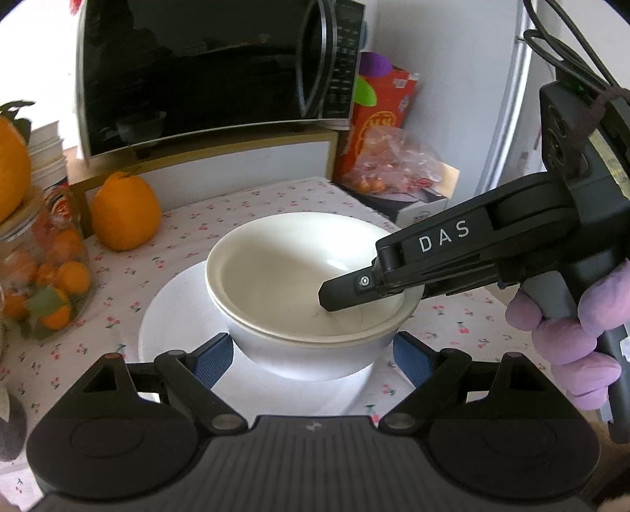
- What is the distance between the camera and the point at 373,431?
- It's roughly 0.056 m from the lens.
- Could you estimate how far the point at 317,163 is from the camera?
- Close to 0.571 m.
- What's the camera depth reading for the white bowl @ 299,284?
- The depth is 0.178 m.
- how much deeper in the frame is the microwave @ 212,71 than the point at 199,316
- Around 0.071 m, I think.
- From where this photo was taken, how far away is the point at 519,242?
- It's roughly 0.085 m from the lens.
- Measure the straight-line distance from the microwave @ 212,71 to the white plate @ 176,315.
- 0.311 m
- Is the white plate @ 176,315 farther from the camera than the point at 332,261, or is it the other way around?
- The white plate @ 176,315, by depth.
